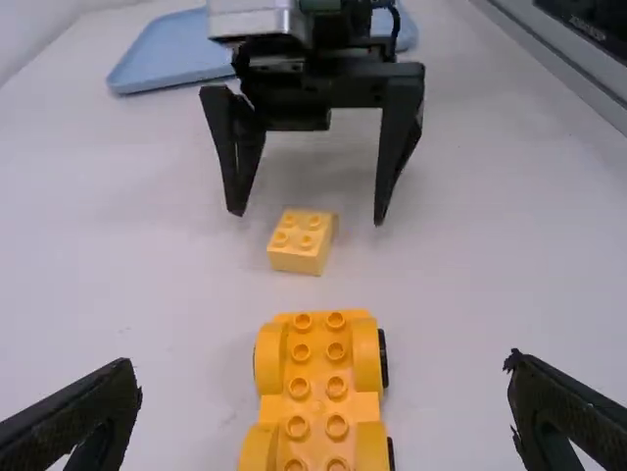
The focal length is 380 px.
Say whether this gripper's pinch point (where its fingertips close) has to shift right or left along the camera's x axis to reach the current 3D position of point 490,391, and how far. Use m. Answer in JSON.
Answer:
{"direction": "right", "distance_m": 0.078}

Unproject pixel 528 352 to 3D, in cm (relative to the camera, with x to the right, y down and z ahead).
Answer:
(10.2, 5.6, 18.7)

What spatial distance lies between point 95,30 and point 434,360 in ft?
2.612

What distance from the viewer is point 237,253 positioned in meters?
0.257

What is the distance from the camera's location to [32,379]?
8.32 inches

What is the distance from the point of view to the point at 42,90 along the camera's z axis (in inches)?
20.12

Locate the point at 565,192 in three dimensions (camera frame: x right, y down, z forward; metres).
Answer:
(0.166, -0.032, 0.259)

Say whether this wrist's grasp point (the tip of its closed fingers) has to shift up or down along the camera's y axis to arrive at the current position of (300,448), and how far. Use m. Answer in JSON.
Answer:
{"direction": "down", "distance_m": 0.048}

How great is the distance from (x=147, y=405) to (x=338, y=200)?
175mm

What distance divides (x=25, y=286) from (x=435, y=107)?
35.8 centimetres

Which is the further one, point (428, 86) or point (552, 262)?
point (428, 86)

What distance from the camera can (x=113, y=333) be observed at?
0.740ft

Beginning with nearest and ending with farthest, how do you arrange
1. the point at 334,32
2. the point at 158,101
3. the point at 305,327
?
the point at 305,327, the point at 334,32, the point at 158,101

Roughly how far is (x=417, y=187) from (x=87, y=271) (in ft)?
0.792

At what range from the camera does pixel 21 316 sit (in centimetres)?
24.3

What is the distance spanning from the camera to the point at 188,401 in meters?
0.191

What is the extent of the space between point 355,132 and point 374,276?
16.0 cm

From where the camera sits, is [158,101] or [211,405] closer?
[211,405]

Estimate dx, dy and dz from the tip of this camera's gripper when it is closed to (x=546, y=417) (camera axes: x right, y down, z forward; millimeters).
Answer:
(47, 3, -15)

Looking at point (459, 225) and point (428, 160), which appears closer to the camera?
point (459, 225)

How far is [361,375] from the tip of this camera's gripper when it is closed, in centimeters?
7.3

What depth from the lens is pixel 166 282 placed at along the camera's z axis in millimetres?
248

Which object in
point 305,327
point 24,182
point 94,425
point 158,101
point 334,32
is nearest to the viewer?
point 94,425

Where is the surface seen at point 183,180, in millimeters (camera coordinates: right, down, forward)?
(-118, -50, 325)

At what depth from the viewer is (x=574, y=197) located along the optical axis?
10.04 inches

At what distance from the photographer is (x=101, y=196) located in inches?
12.69

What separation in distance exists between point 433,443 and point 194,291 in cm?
15.8
